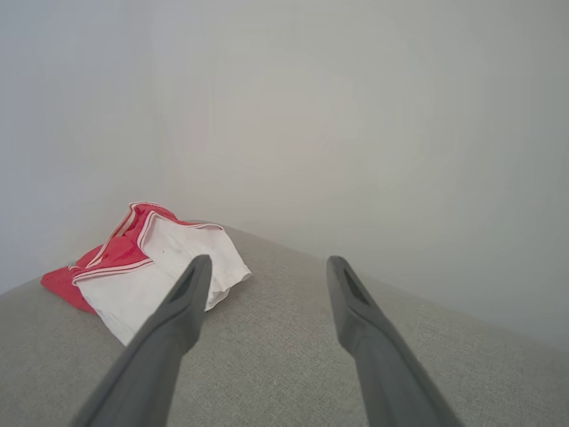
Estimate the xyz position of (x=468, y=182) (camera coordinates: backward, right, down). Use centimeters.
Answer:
(-42.5, 25.6, -4.3)

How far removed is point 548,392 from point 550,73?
33.2 cm

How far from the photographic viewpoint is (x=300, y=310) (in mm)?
301

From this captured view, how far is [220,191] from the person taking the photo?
0.772 meters

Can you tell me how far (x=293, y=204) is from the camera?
0.642 metres

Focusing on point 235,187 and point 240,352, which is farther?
point 235,187

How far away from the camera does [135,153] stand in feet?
2.875

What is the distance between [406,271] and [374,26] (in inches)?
15.24

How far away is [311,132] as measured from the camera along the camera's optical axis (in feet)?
1.833

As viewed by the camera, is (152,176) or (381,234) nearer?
(381,234)

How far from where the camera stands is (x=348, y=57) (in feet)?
1.544

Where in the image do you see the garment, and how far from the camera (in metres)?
(146,267), 0.329 metres

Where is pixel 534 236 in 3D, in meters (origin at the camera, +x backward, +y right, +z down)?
(-0.394, 0.329, 0.030)

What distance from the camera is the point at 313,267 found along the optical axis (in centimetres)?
39.0

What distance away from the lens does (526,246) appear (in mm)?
402

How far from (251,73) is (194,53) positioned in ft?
0.598

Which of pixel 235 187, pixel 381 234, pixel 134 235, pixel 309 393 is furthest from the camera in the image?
pixel 235 187

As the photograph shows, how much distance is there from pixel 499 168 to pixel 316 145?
283 mm
